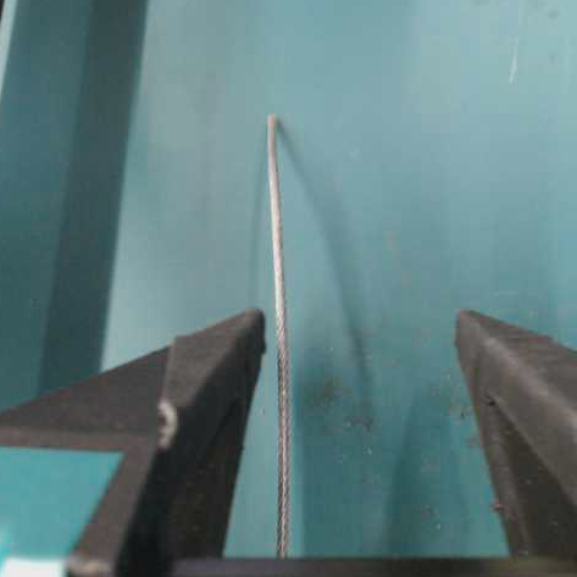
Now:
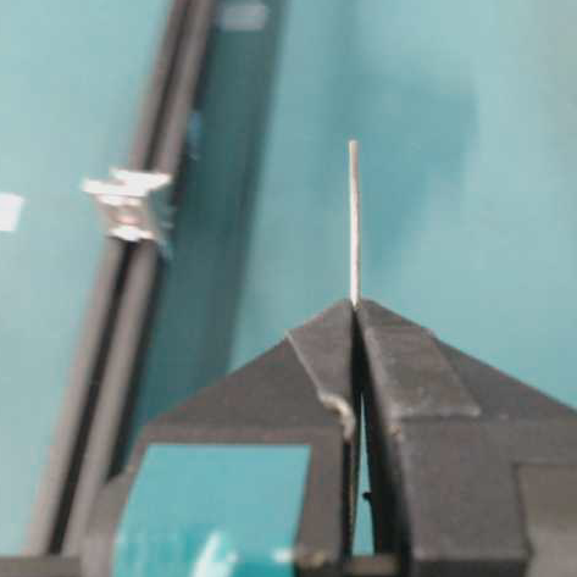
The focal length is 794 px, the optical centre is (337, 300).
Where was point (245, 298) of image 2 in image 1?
[126, 164]
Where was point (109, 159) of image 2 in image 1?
out of view
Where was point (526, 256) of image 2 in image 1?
[574, 72]
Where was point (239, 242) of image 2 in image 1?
[111, 67]
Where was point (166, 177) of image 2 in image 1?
out of view
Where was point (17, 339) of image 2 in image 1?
out of view
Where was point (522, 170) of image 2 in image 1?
out of view
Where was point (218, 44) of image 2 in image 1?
out of view
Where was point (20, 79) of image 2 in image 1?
out of view
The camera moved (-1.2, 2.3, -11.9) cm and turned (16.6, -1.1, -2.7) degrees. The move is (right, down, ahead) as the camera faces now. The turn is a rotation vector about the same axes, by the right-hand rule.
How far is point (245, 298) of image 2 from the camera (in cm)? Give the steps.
Same point in image 1: (126, 164)
Lens distortion: small
Without the rotation = (126, 164) rotated by (-16.6, 1.1, 2.7) degrees = (145, 386)
Parallax in x = 145 - 245 = -100 px
Pixels from centre = 145 - 337 = -192 px
Depth = (focal length * move right - pixels from centre * move ahead) / parallax = (794 * (-1.2) - (-192) * (-11.9)) / (-100) = (-952.8 - 2284.8) / (-100) = -3237.6 / (-100) = 32.4 cm
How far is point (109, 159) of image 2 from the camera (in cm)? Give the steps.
Same point in image 1: out of view, so can't triangulate
Depth ≈ 35.2 cm
